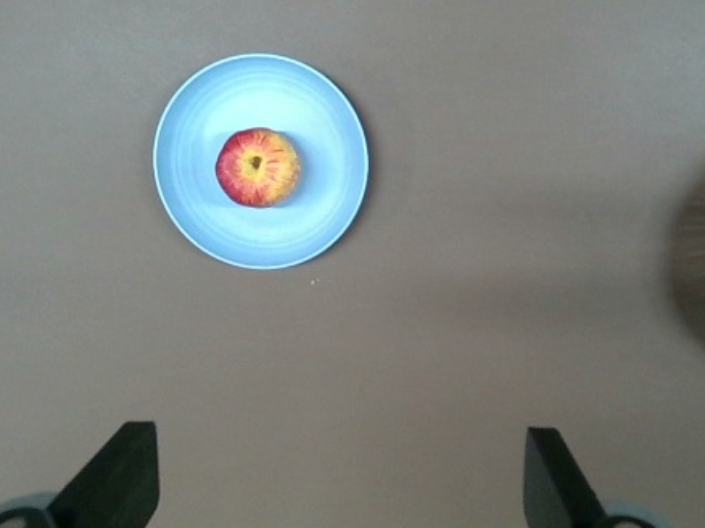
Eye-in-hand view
how far up or down should you move the gripper, in its own frame, to line up on the small red-and-yellow apple at pixel (x=256, y=165)? Roughly is fine.
Up by 8 centimetres.
Would a 56 centimetres advance of the TCP along its approach vector fall short of the small red-and-yellow apple at pixel (x=256, y=165)? Reply YES or NO.
NO.
Check: the small red-and-yellow apple at pixel (x=256, y=165) lies to the left of the end effector? Reply YES or NO.
YES.
